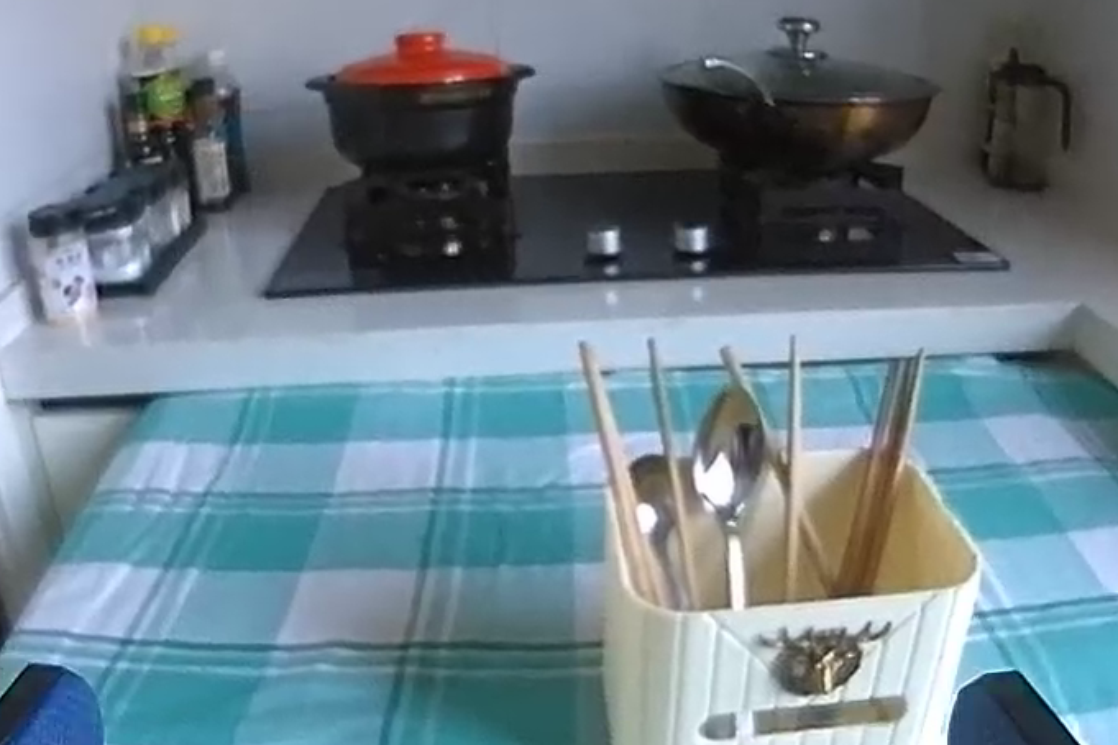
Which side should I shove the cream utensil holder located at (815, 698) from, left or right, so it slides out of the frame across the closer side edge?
left
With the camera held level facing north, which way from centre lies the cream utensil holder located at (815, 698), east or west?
east
